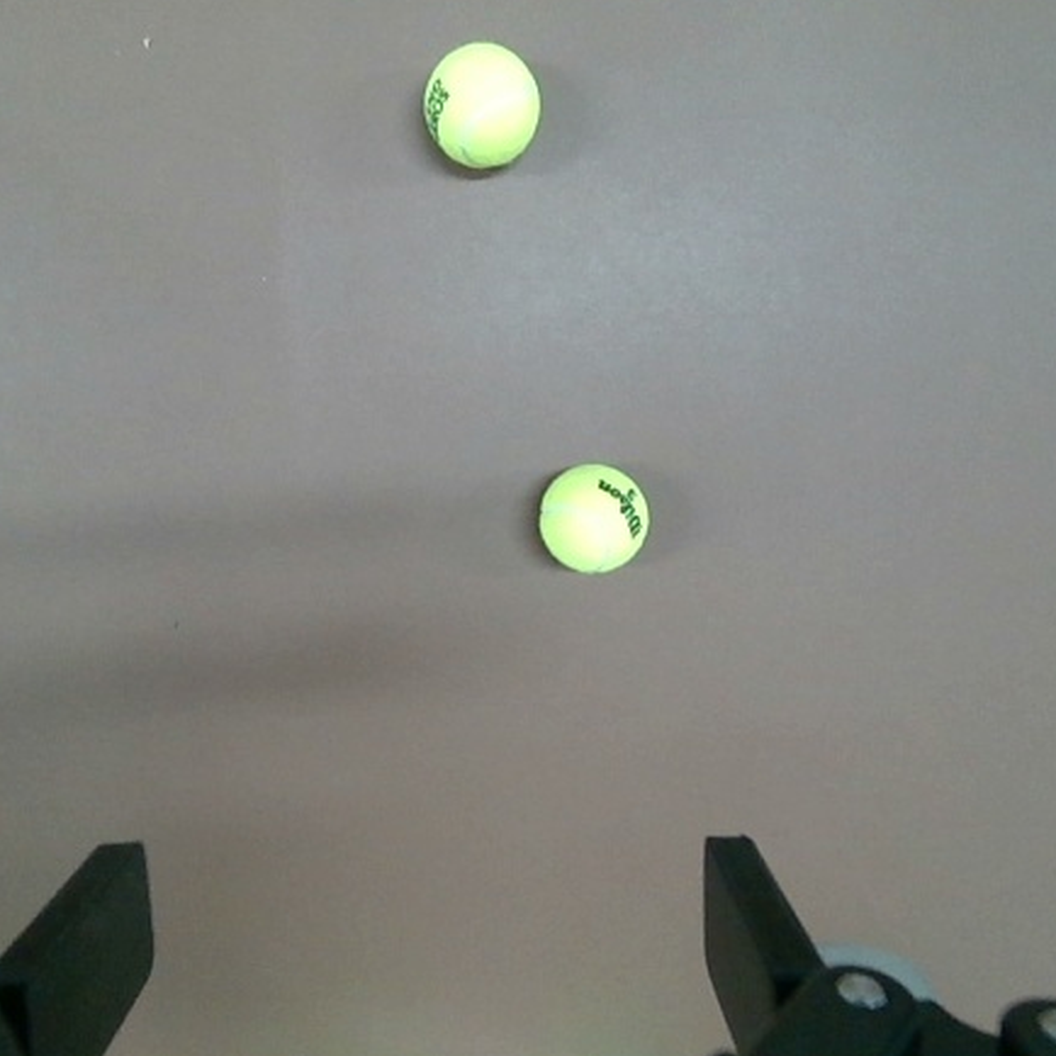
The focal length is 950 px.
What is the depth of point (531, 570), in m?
0.633
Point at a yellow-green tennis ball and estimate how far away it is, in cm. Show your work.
Position in the image: (480, 96)
Opposite edges: (481, 42), (481, 166)
Apparent size = 166 - 42 = 124 px
Real size ≈ 6.7 cm
Distance from the camera = focal length × real size / apparent size = 950 × 6.7 / 124 = 51.3 cm
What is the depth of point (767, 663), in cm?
64.7
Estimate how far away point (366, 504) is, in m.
0.623
